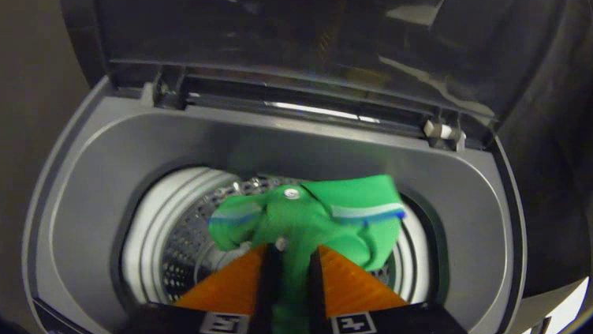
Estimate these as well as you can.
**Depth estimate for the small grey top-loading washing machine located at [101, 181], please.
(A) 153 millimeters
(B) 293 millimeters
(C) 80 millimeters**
(A)

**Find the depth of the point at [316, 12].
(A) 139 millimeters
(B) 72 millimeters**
(A)

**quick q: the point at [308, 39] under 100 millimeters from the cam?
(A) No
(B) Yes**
(A)

